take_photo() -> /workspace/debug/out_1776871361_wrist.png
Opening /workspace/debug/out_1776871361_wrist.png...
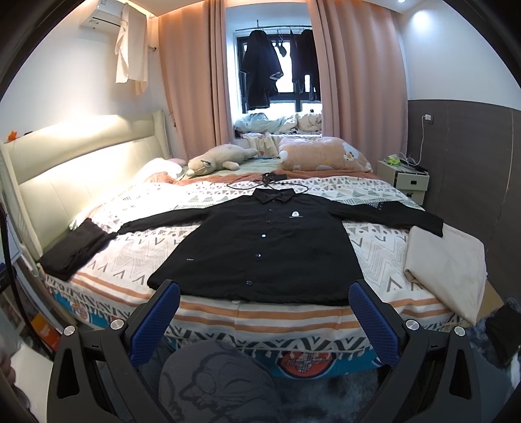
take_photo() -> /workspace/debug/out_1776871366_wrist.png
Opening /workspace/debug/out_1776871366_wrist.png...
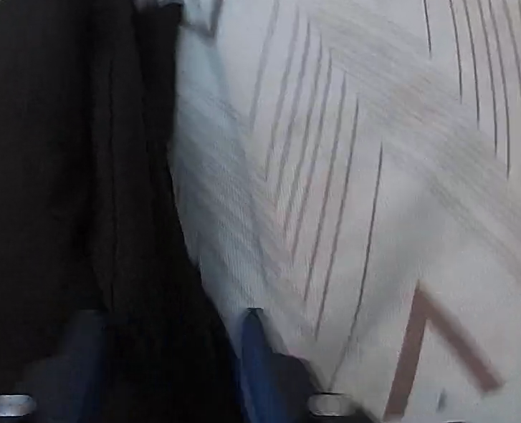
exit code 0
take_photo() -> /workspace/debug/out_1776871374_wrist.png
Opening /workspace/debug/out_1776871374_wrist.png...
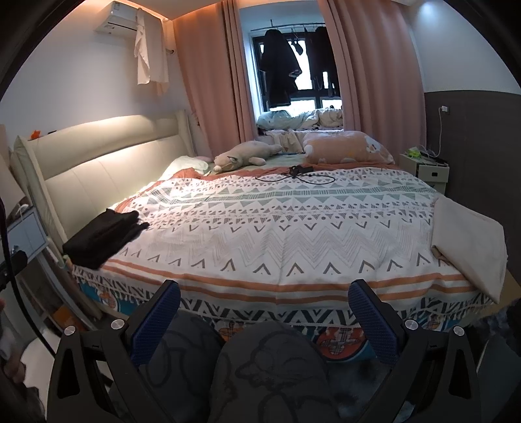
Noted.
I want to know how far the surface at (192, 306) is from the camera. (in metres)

Measured from the camera, the surface at (192, 306) is 0.453 m away.

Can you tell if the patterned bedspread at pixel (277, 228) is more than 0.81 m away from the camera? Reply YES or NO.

NO

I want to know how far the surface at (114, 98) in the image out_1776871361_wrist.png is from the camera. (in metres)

The z-distance from the camera to the surface at (114, 98) in the image out_1776871361_wrist.png is 1.083 m.

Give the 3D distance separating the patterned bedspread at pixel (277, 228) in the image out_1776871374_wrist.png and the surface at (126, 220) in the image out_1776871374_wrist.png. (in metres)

Taking depth into account, the patterned bedspread at pixel (277, 228) in the image out_1776871374_wrist.png and the surface at (126, 220) in the image out_1776871374_wrist.png are 0.569 m apart.

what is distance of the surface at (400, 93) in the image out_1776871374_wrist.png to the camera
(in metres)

Looking through the camera, the surface at (400, 93) in the image out_1776871374_wrist.png is about 1.275 m away.

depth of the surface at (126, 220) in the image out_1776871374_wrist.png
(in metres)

In camera coordinates, the surface at (126, 220) in the image out_1776871374_wrist.png has a depth of 0.636 m.

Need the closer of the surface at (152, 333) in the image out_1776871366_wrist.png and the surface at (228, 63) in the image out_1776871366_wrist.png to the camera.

Of the surface at (152, 333) in the image out_1776871366_wrist.png and the surface at (228, 63) in the image out_1776871366_wrist.png, the camera is closer to the surface at (152, 333) in the image out_1776871366_wrist.png.

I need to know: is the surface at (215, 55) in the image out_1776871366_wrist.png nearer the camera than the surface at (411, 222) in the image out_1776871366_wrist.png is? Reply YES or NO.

NO

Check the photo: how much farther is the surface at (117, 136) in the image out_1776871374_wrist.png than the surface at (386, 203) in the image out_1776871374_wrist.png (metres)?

How much farther the surface at (117, 136) in the image out_1776871374_wrist.png is than the surface at (386, 203) in the image out_1776871374_wrist.png from the camera: 0.406 m.

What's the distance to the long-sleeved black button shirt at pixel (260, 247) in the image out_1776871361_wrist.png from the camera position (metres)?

The range from the camera to the long-sleeved black button shirt at pixel (260, 247) in the image out_1776871361_wrist.png is 0.545 m.

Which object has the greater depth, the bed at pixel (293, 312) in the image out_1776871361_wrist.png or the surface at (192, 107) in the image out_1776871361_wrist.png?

Checking the bed at pixel (293, 312) in the image out_1776871361_wrist.png against the surface at (192, 107) in the image out_1776871361_wrist.png, the farther from the camera turns out to be the surface at (192, 107) in the image out_1776871361_wrist.png.

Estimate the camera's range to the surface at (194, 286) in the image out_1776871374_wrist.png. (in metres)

Judging by eye, the surface at (194, 286) in the image out_1776871374_wrist.png is 0.425 m from the camera.

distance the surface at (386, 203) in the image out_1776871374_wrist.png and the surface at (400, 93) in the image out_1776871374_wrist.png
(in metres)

Between the surface at (386, 203) in the image out_1776871374_wrist.png and the surface at (400, 93) in the image out_1776871374_wrist.png, the distance is 1.609 m.

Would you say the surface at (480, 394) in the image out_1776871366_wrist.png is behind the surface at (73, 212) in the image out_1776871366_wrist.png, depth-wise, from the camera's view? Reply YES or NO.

NO

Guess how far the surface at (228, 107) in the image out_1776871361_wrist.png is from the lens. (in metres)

The surface at (228, 107) in the image out_1776871361_wrist.png lies at roughly 1.657 m from the camera.

